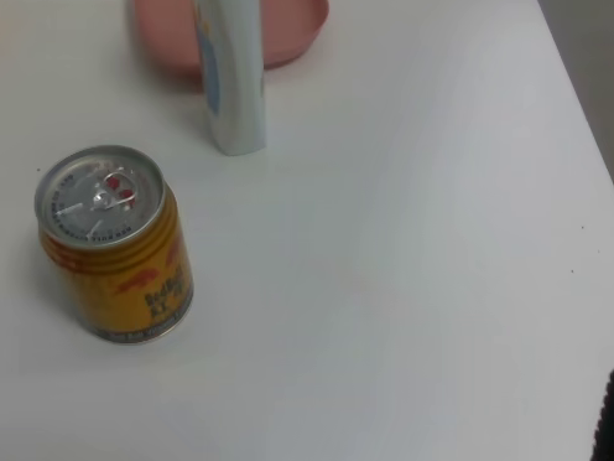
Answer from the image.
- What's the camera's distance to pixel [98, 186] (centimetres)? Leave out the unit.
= 34
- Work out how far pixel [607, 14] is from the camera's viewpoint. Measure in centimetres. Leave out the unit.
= 80
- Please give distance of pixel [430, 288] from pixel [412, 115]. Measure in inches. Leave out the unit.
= 5
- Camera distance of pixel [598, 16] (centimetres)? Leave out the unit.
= 81
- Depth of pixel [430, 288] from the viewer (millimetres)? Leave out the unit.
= 412
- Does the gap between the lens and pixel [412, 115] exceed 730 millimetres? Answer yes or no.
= no
